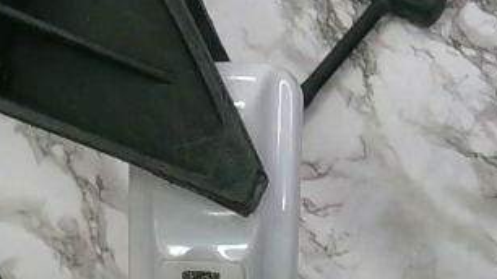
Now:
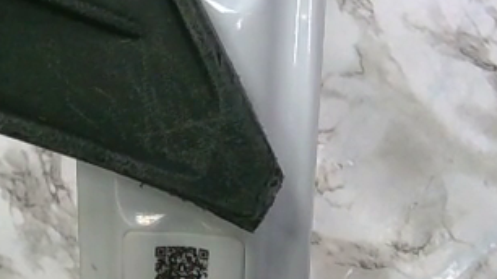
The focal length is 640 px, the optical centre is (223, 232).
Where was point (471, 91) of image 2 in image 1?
[457, 174]
